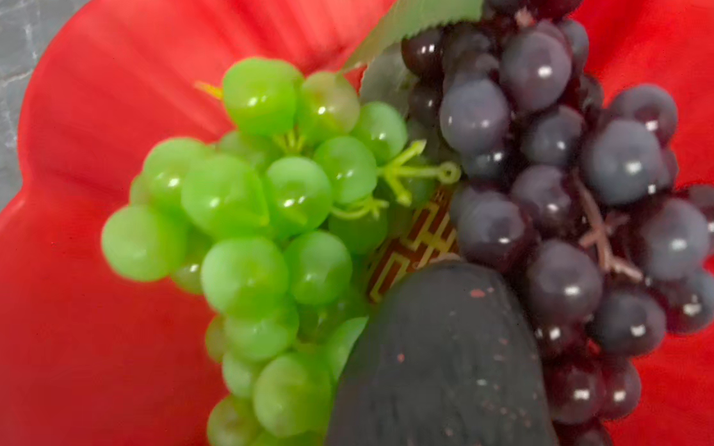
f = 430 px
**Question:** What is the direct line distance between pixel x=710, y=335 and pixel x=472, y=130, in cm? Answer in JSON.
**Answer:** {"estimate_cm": 9.5}

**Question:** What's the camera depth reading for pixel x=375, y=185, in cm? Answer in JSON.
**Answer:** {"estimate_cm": 12.8}

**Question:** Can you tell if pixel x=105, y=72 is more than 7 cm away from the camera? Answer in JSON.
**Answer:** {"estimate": true}

